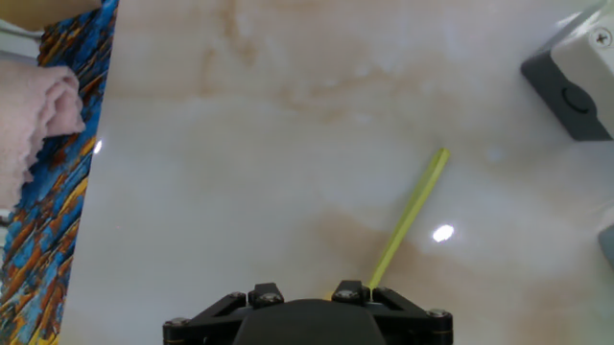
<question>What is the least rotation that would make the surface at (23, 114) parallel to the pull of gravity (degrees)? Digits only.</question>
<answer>81</answer>
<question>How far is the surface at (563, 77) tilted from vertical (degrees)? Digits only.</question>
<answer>1</answer>
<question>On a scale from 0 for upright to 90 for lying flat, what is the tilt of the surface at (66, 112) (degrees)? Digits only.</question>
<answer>45</answer>
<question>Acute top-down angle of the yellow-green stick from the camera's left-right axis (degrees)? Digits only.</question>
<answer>61</answer>
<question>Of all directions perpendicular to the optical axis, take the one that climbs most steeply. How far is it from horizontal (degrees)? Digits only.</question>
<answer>1</answer>
